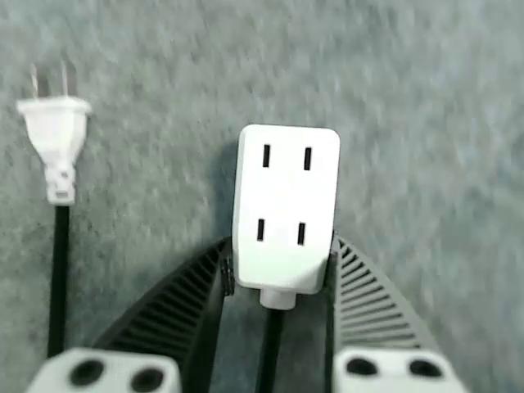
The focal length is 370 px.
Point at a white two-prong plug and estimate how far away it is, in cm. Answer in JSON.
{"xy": [53, 132], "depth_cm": 13.4}
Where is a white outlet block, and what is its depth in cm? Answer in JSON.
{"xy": [286, 205], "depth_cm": 11.1}
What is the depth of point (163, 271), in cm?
13.5
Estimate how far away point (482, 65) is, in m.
0.114
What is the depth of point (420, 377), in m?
0.074
